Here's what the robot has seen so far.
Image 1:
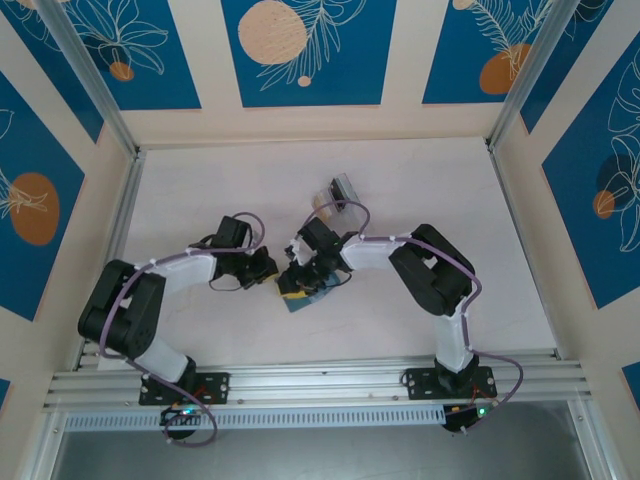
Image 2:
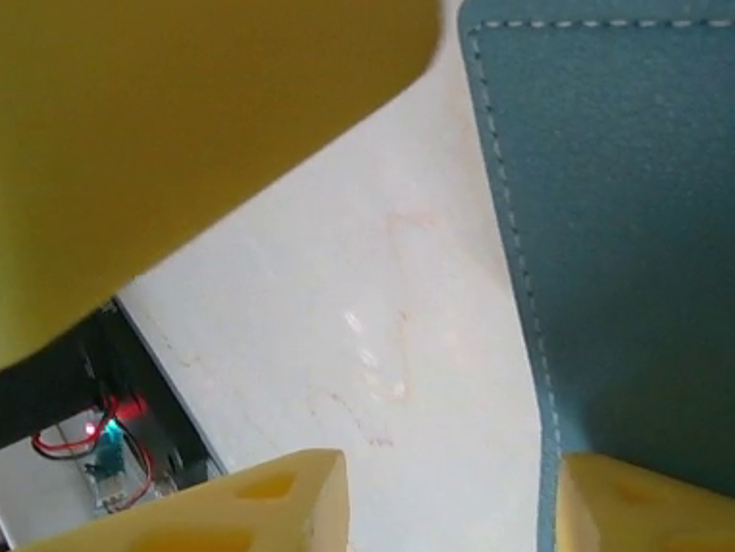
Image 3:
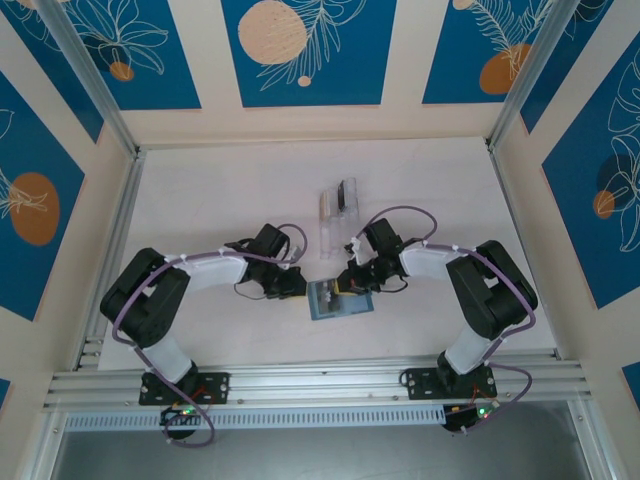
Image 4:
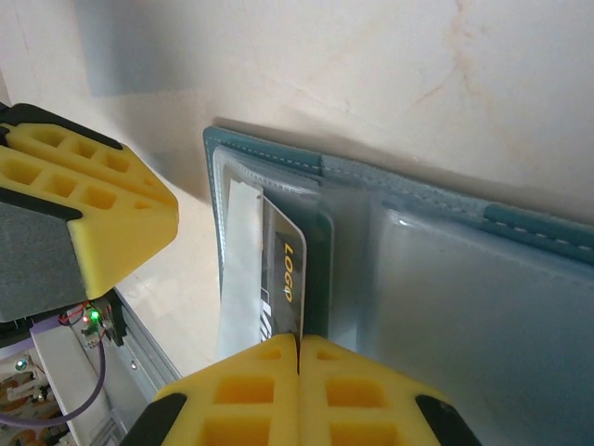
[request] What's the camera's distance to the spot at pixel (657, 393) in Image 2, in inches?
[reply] 3.1 in
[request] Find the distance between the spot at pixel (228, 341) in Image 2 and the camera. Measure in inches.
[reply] 8.8 in
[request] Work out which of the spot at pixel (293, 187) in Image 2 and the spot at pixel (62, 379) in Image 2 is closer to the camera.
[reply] the spot at pixel (293, 187) in Image 2
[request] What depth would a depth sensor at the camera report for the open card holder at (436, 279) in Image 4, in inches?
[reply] 3.0 in
